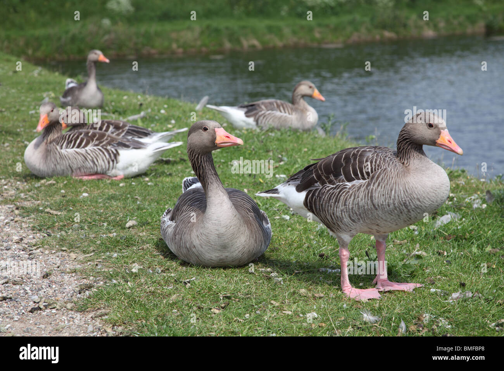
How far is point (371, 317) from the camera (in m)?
4.648
